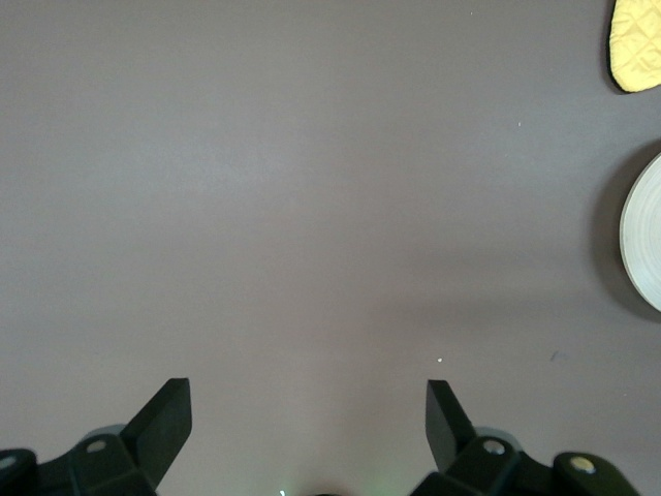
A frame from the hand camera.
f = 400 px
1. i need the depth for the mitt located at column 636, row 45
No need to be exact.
The depth of the mitt located at column 636, row 45 is 0.58 meters.
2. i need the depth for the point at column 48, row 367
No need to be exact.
The depth of the point at column 48, row 367 is 0.68 meters.
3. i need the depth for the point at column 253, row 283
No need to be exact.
The depth of the point at column 253, row 283 is 0.65 meters.
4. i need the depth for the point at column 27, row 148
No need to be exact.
The depth of the point at column 27, row 148 is 0.63 meters.
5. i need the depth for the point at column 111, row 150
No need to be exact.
The depth of the point at column 111, row 150 is 0.63 meters.
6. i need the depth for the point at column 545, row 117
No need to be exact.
The depth of the point at column 545, row 117 is 0.61 meters.
